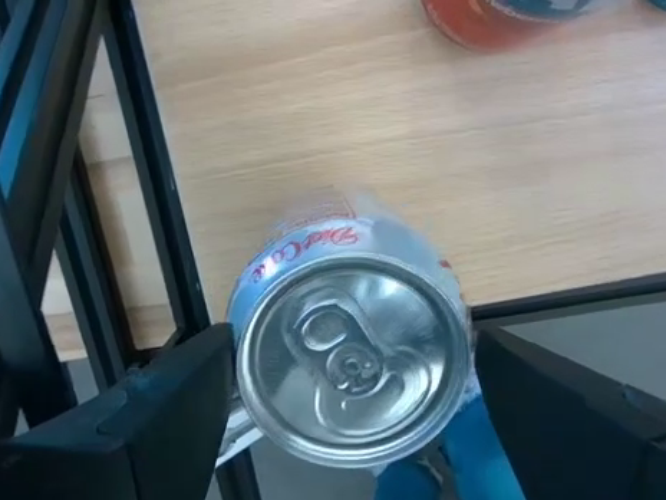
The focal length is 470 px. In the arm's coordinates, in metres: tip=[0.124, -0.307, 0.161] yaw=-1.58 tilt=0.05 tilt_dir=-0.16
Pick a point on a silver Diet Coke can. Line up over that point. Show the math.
Silver Diet Coke can: pixel (346, 311)
Going straight down, the gripper lands at: (357, 344)
Offset right in the image ≈ -0.003 m
Offset up in the image ≈ 0.010 m
Image right, in the arm's axes = (cos(yaw), sin(yaw)) = (cos(-1.58), sin(-1.58)) = (-0.009, -1.000)
Image up, in the arm's axes = (-sin(yaw), cos(yaw)) = (1.000, -0.009)
Move = offset right × image right + offset up × image up = -0.003 × (-0.009, -1.000) + 0.010 × (1.000, -0.009) = (0.010, 0.003) m
Goal = tip + move = (0.124, -0.307) + (0.010, 0.003) = (0.134, -0.304) m
Distance to move = √(0.010² + 0.003²) = 0.010 m
Lined up already (within 0.02 m)? 0.010 < 0.02, so yes
